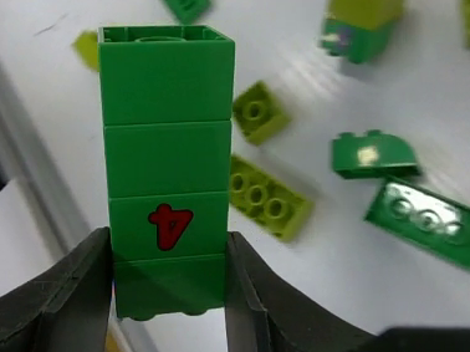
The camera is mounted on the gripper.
Tell me how far it is between the curved dark green lego near (371, 156) and the square green brick near (153, 159). Use centimetres. Digits only.
19.7
How long is the square green brick near (153, 159) in actual size (centimetres)? Digits only.
2.9
